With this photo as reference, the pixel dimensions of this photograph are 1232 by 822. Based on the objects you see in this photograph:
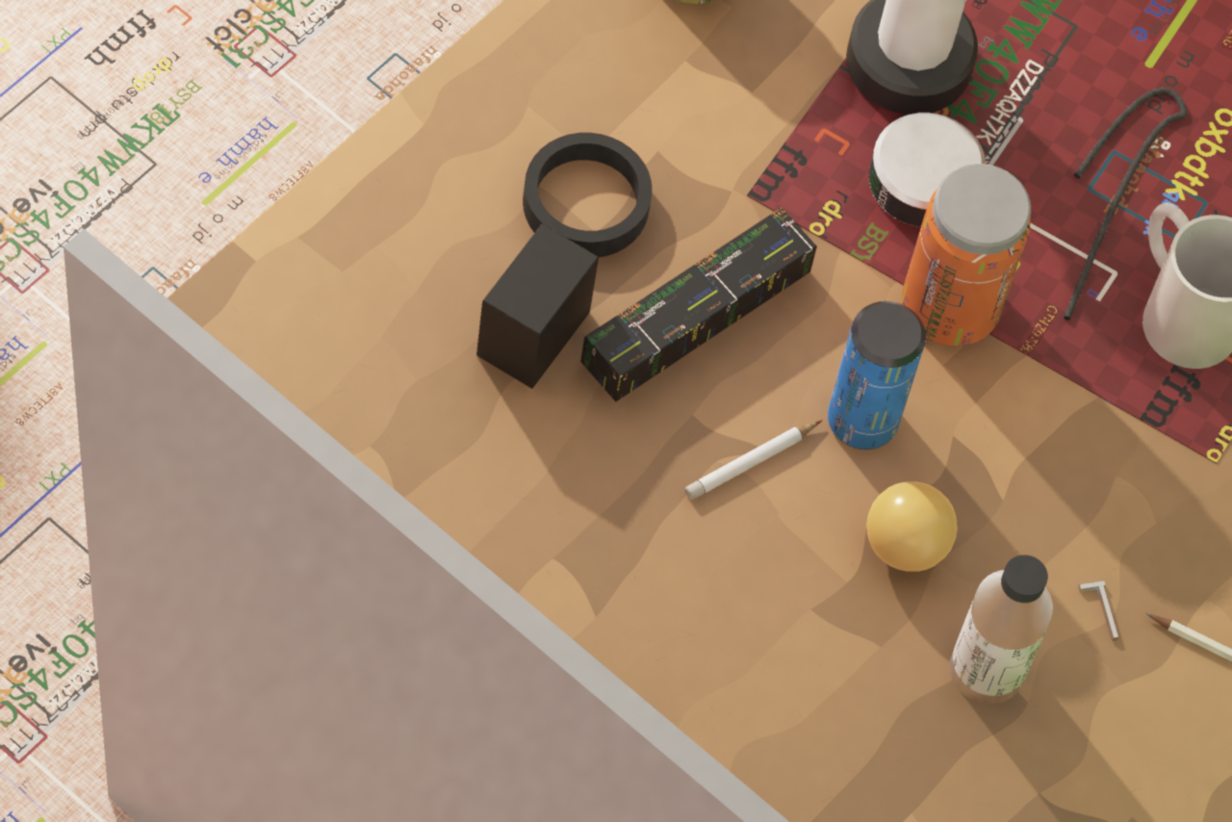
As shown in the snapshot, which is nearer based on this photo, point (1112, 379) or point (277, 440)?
point (277, 440)

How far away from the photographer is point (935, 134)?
2913mm

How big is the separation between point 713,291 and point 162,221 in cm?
111.7

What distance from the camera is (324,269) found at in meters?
2.855

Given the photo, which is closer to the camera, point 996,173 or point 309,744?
point 996,173

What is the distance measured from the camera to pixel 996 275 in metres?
2.777

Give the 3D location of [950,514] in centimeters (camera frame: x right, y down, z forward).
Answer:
(23.7, 7.3, 274.4)

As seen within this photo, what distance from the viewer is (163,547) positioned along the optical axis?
9.644 ft

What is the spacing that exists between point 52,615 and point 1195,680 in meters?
1.264

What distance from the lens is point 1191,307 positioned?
2807 millimetres

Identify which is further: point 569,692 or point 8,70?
point 8,70

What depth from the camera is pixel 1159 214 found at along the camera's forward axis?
285.4cm

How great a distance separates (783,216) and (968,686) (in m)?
0.387

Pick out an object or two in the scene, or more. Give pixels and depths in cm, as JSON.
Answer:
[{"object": "pen", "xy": [748, 460], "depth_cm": 279.9}, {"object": "jar", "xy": [967, 253], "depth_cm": 275.3}]

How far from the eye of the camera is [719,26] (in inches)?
117.55

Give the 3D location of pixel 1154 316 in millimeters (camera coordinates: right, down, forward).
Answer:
(397, -70, 2858)

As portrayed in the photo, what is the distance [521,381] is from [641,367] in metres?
0.090

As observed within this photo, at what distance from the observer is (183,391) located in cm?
268.2
